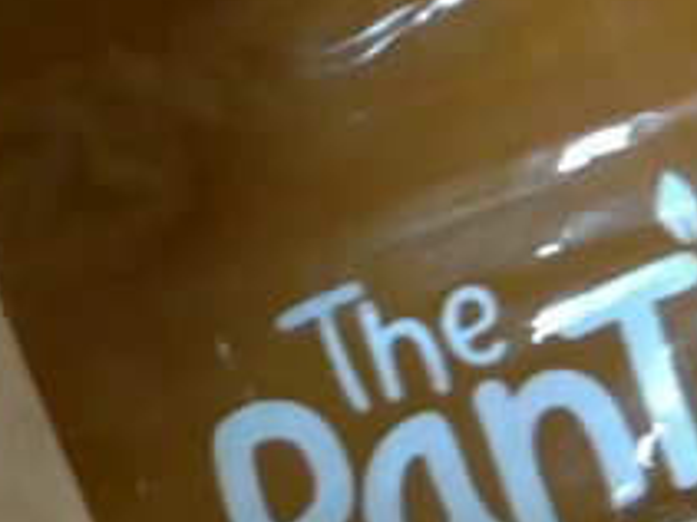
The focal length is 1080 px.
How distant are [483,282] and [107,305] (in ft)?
0.095

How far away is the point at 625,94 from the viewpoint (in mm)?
85

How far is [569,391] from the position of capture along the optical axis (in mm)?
91

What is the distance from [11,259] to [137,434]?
17 millimetres

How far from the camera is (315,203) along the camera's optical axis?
3.15 inches

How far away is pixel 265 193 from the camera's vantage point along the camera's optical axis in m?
0.079

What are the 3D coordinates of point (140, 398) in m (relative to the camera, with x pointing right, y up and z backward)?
(-0.016, -0.011, -0.081)

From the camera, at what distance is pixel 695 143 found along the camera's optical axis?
0.088 m

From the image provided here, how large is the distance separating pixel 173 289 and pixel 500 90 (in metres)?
0.028

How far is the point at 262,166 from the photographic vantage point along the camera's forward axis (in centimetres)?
7.9

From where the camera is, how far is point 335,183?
0.080 metres

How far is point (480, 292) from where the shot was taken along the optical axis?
0.085m

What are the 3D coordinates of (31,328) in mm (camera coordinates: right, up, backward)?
(-24, -5, -80)

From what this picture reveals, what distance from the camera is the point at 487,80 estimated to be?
0.267 feet

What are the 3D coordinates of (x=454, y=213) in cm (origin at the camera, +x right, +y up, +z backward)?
(0.8, 0.4, -8.3)

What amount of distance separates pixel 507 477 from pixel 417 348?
15 millimetres
